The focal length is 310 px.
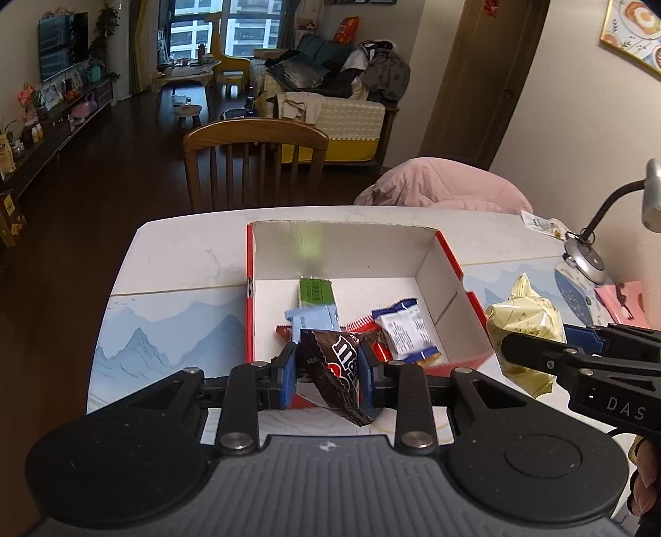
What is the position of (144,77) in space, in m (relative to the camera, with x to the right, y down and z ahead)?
(-2.664, -2.884, 3.232)

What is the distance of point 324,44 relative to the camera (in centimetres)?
270.7

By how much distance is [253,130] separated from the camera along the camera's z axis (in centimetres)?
86.0

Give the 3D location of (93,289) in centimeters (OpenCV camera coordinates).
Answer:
(-116.3, 7.1, 122.3)

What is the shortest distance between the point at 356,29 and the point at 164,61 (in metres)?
2.93

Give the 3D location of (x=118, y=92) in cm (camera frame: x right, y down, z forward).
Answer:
(-293.4, -257.0, 304.3)

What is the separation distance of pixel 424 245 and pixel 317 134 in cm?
59.7

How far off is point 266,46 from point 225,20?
0.80m

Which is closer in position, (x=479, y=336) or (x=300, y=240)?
(x=479, y=336)

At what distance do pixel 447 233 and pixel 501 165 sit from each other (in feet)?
2.78

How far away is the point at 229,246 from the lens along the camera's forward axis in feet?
1.67

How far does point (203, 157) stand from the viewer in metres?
2.17

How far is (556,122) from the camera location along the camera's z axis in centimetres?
83.4

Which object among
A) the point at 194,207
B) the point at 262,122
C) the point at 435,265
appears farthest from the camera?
the point at 194,207

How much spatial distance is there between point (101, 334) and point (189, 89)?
13.552ft

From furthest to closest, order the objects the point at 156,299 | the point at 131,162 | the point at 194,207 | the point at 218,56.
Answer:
1. the point at 218,56
2. the point at 131,162
3. the point at 194,207
4. the point at 156,299

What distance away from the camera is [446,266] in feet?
1.40

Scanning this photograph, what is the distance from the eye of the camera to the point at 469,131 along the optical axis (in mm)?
2239

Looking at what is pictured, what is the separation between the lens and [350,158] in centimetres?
206.1

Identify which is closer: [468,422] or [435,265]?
[468,422]

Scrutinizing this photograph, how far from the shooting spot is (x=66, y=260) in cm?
128.6

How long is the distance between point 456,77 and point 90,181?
2912mm
